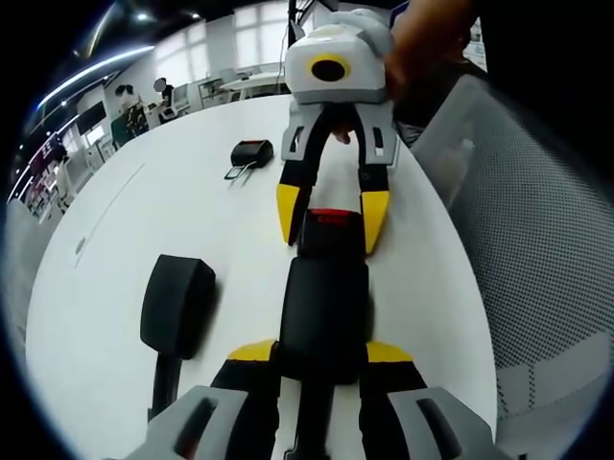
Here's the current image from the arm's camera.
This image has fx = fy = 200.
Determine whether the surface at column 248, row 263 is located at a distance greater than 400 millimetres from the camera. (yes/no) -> No.
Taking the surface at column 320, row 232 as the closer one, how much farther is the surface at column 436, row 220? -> ~45 millimetres.
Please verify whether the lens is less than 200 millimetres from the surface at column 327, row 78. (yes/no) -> Yes.
